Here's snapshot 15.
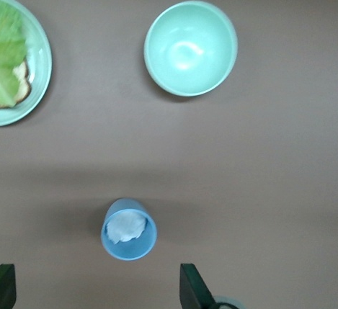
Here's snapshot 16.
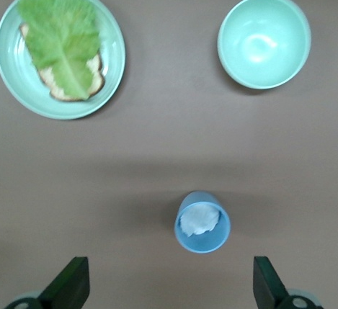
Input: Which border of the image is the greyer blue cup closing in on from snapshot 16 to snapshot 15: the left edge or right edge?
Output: left edge
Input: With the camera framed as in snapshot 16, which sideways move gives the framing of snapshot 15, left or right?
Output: right
